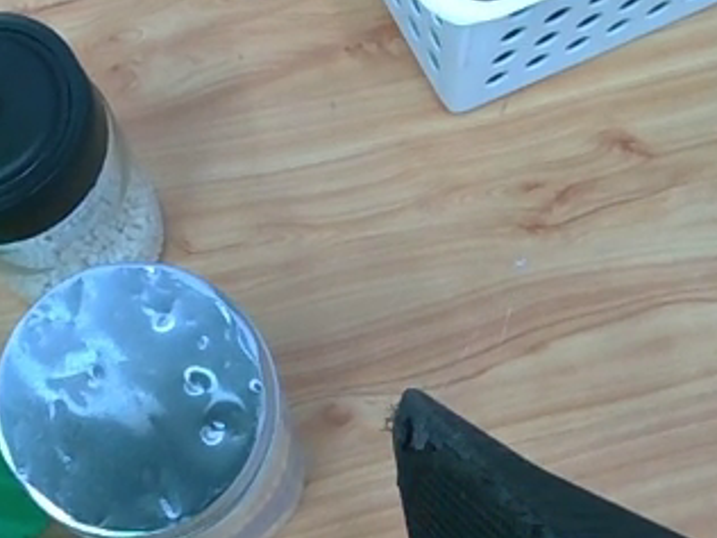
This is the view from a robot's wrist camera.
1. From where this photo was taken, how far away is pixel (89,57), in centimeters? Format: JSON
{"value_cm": 38.0}
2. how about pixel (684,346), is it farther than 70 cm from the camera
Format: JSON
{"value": false}
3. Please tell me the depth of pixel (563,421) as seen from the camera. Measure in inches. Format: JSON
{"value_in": 13.3}
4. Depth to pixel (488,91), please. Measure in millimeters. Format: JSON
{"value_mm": 360}
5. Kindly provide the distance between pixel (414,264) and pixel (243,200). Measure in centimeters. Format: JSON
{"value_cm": 6.6}
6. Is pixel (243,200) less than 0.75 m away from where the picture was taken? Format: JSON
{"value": true}
